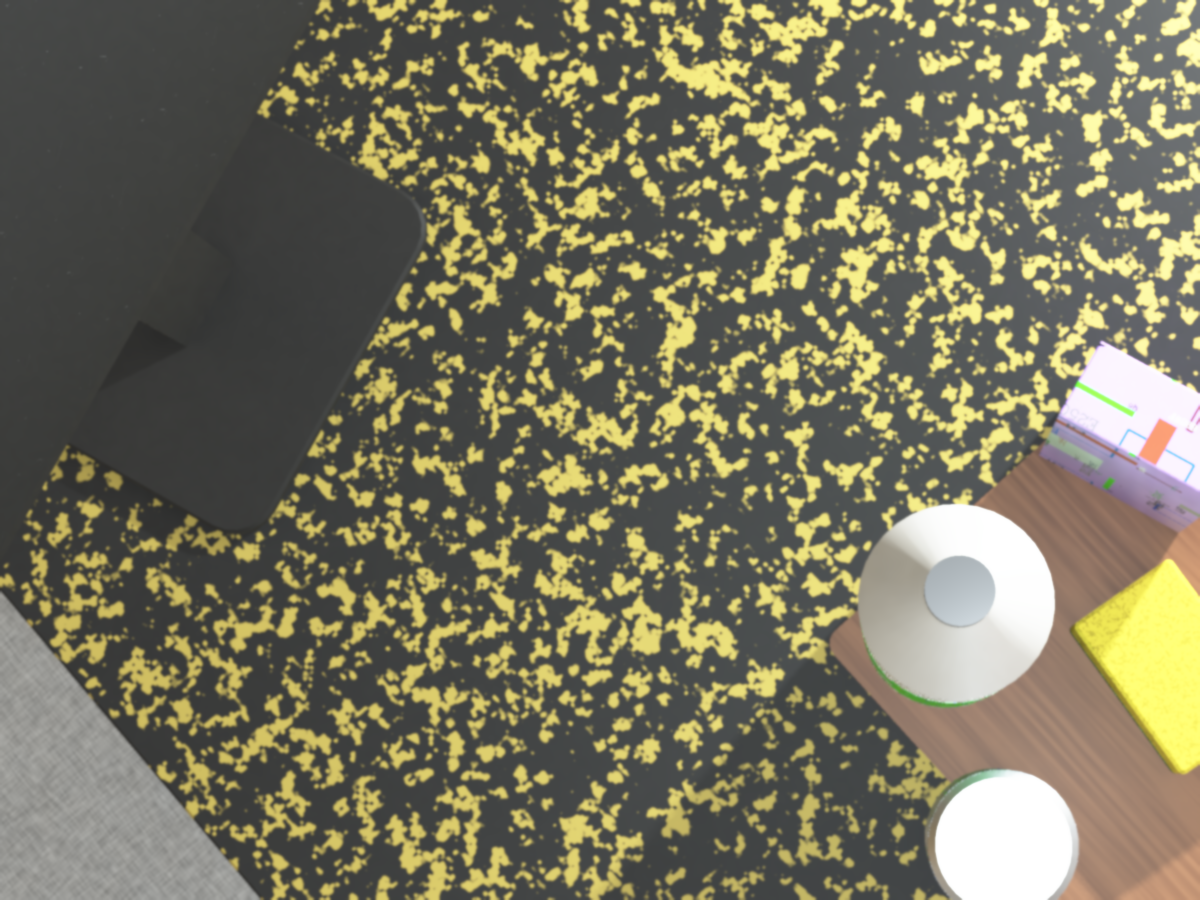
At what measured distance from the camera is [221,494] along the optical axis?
1.386 m

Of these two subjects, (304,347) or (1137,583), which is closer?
(1137,583)

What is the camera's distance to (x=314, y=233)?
1.398 m

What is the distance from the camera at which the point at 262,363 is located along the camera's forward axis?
4.567 ft

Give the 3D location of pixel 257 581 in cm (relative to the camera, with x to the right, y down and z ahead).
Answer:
(-19.4, 7.4, 138.7)

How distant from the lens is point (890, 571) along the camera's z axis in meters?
1.091

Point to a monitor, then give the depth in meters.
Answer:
(126, 251), 1.219 meters

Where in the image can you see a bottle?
[954,605]

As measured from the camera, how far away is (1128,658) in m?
1.285

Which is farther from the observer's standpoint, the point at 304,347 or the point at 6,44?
the point at 304,347

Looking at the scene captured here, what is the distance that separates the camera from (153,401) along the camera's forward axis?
54.99 inches

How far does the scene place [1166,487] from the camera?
1211 millimetres

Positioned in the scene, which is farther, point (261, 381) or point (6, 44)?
point (261, 381)

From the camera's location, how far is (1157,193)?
1.355m

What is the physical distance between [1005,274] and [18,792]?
3.981 feet

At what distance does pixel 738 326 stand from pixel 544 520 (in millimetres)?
154

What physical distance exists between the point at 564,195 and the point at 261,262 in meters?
0.177

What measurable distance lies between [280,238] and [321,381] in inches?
3.41

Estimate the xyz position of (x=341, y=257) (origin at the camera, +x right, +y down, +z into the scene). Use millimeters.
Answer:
(-147, -109, 1394)
